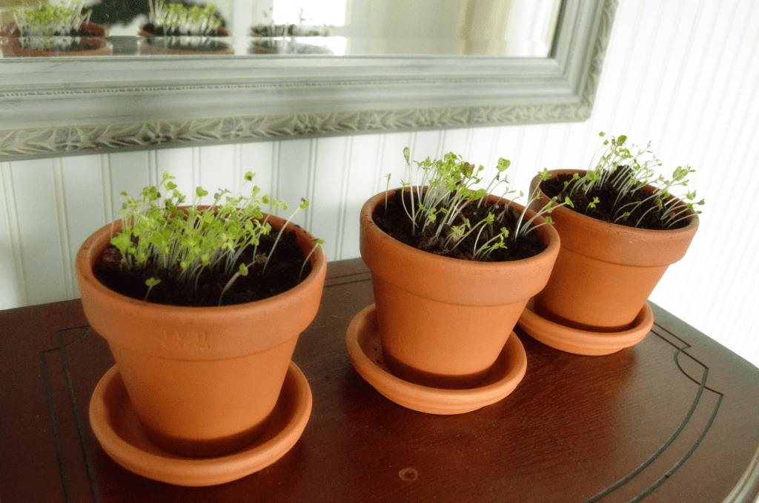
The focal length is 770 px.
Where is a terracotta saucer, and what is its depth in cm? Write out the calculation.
Pixel: (194, 469)
Endpoints: (95, 436), (302, 432)
Size in the image = √((302 - 95)² + (436 - 432)²) = 207 px
Physical size ≈ 10.4 cm
Distance from the camera = focal length × physical size / size in the image = 770 × 10.4 / 207 = 38.7 cm
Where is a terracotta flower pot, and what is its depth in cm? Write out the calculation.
Pixel: (201, 353)
Endpoints: (92, 326), (287, 363)
Size in the image = √((287 - 92)² + (363 - 326)²) = 198 px
Physical size ≈ 9.4 cm
Distance from the camera = focal length × physical size / size in the image = 770 × 9.4 / 198 = 36.6 cm
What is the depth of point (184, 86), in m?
0.49
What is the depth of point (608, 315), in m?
0.52
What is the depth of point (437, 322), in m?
0.43
